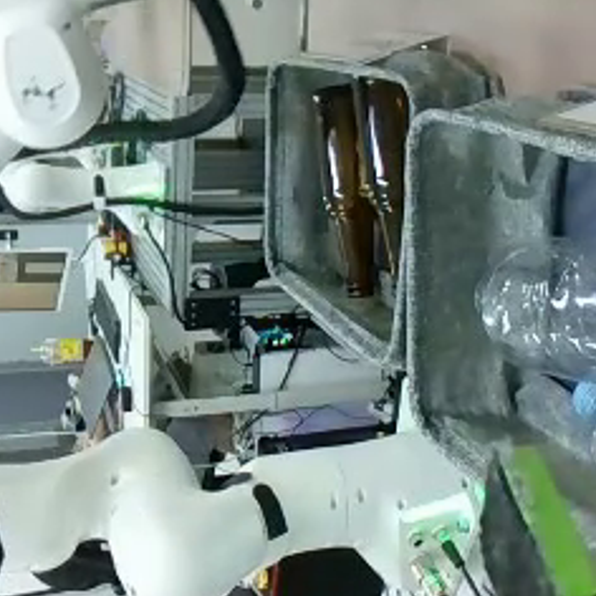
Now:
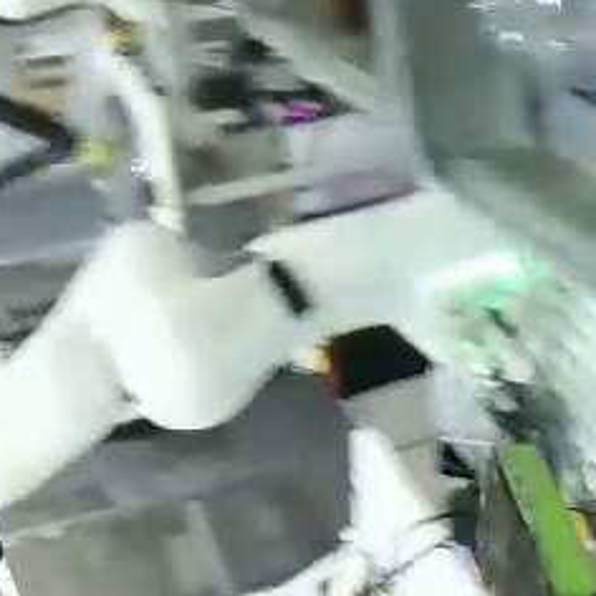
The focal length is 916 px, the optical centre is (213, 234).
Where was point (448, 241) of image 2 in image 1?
[421, 481]
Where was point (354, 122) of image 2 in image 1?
[326, 357]
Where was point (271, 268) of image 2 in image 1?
[256, 489]
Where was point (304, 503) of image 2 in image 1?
out of view
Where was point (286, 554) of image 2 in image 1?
out of view
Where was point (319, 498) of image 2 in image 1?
out of view
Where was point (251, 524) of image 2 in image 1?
out of view
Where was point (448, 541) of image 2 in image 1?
out of view
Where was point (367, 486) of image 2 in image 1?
out of view
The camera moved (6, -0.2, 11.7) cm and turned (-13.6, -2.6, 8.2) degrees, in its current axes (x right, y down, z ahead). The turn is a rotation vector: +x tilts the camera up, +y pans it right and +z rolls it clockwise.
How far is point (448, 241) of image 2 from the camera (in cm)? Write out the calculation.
Match in image 1: (421, 481)
Lens distortion: too large to triangulate
Estimated depth ≈ 84.9 cm
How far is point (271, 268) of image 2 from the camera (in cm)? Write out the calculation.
Match in image 1: (256, 489)
Lens distortion: too large to triangulate
Estimated depth ≈ 82.0 cm
